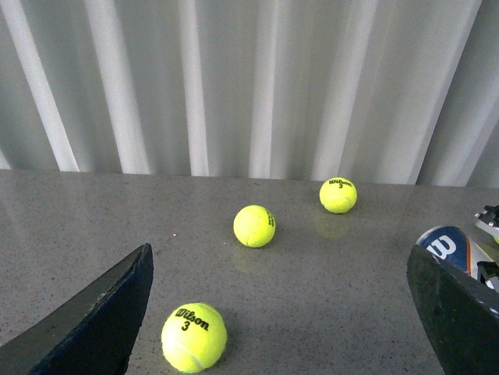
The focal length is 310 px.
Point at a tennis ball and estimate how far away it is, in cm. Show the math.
Position in the image: (253, 222)
Edges: (239, 211), (269, 241)
Size in the image = sqrt((269 - 239)^2 + (241 - 211)^2) = 42 px
Real size ≈ 6.6 cm
Distance = focal length * real size / size in the image = 310 * 6.6 / 42 = 48.7 cm
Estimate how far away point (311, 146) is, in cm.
68.6
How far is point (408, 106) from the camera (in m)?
0.63
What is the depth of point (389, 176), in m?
0.72
